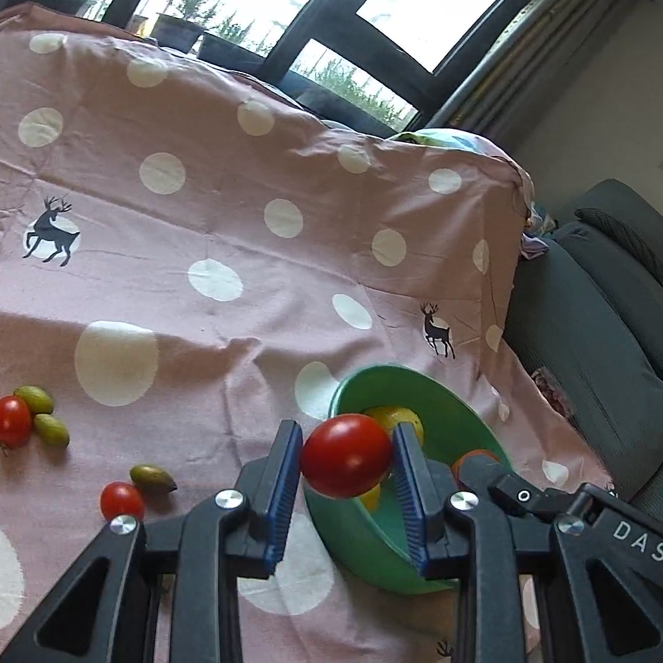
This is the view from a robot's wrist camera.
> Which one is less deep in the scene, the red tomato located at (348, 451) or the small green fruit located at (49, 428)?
The red tomato sits closer.
